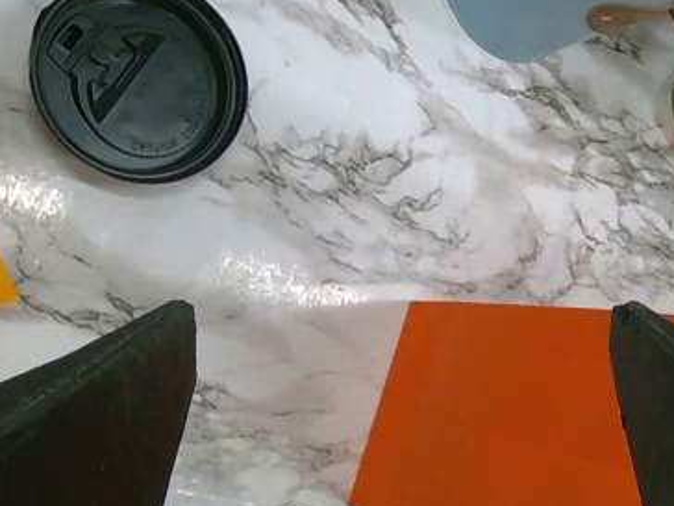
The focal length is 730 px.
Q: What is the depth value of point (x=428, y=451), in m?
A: 0.33 m
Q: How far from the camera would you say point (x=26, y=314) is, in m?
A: 0.32 m
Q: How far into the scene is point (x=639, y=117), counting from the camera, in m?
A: 0.49 m
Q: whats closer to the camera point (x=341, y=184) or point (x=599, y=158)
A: Point (x=341, y=184)
